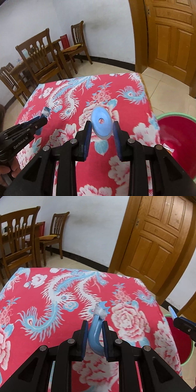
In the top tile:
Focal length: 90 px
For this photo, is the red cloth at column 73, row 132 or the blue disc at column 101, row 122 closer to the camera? That's the blue disc.
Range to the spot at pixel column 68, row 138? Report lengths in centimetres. About 21.9 cm.
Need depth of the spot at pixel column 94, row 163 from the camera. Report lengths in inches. Close to 6.4 in.
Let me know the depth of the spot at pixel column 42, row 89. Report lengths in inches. I'd say 17.3 in.
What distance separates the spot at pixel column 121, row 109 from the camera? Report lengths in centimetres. The camera is 24.8 cm from the spot at pixel column 121, row 109.
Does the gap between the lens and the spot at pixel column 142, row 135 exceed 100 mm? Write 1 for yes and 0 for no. 1
